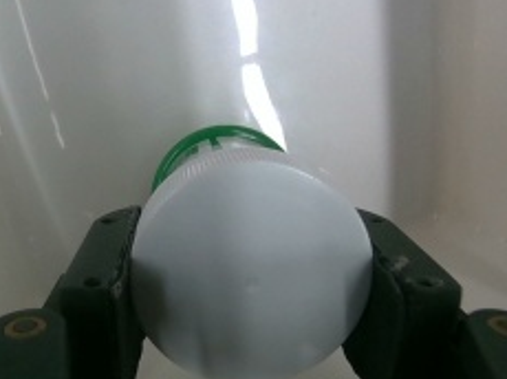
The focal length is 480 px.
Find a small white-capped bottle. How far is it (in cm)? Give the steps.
Location: (252, 276)
Endpoints: (172, 358), (312, 171)
Size in pixels = sqrt((312 - 172)^2 + (358 - 171)^2) = 234 px
Physical size: about 4.1 cm
Distance from the camera = focal length * physical size / size in pixels = 480 * 4.1 / 234 = 8.4 cm
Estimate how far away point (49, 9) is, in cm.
14.1
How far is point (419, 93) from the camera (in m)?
0.161
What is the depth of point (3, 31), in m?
0.141
